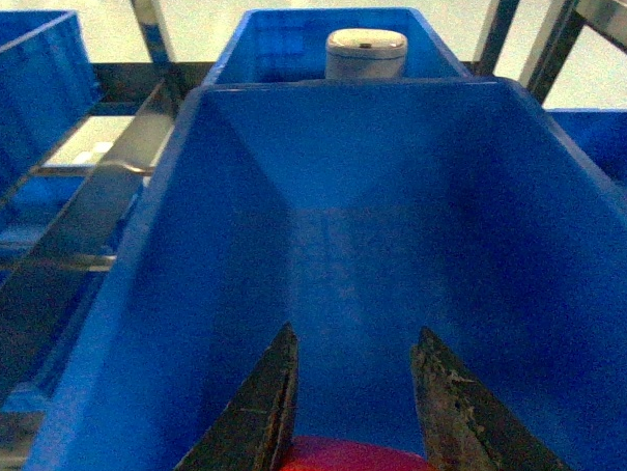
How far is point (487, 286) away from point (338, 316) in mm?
169

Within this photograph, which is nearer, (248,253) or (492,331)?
(492,331)

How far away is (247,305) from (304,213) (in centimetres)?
15.8

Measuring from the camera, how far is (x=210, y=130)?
43.9 centimetres

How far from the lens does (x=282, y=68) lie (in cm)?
82.8

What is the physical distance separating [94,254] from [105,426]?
0.411 meters

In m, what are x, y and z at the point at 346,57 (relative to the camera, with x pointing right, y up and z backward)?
(0.053, 0.286, -0.669)

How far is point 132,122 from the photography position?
67.2cm

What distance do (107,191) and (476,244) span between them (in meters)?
0.505

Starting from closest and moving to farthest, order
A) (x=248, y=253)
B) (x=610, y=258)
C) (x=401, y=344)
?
(x=610, y=258), (x=401, y=344), (x=248, y=253)

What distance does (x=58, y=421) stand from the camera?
0.601 feet

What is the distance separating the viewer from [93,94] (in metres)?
0.846

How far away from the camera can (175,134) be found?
0.377 metres

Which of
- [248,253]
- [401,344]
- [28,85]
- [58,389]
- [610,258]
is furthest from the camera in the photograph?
[28,85]

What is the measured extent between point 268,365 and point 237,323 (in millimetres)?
361

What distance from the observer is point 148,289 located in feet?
0.868

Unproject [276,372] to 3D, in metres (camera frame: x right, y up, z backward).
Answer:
(-0.007, -0.026, -0.078)

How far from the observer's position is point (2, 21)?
0.802 metres

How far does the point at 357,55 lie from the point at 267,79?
0.235 m

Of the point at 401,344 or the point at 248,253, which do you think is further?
the point at 248,253

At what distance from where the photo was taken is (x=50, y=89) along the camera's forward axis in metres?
0.713

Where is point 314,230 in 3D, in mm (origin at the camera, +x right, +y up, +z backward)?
(1, 6, -525)

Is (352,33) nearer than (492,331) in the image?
No
